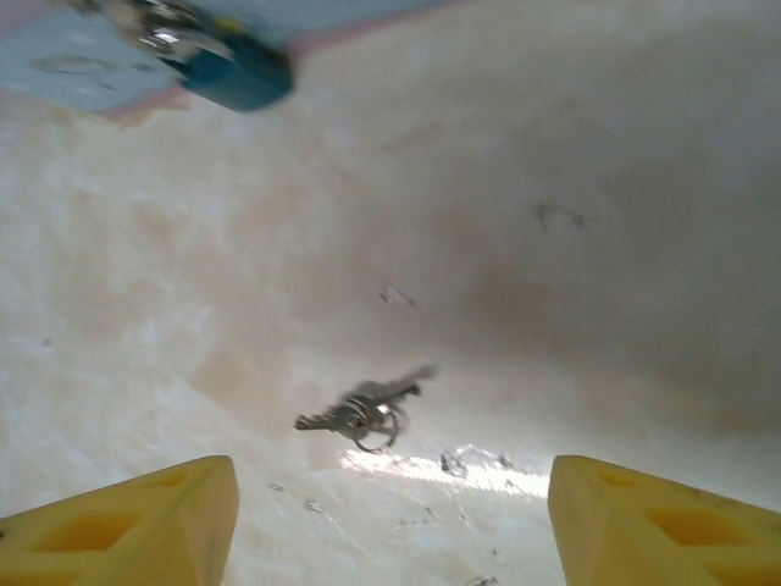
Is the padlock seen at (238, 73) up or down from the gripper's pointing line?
up
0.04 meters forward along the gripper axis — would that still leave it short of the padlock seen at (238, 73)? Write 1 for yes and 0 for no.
1
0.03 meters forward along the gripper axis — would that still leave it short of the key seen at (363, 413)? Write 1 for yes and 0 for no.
1
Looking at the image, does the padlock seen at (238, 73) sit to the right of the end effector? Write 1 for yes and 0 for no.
0
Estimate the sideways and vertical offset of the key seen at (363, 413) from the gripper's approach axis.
left: 0.009 meters, down: 0.028 meters
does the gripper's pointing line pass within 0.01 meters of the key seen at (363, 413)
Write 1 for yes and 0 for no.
0
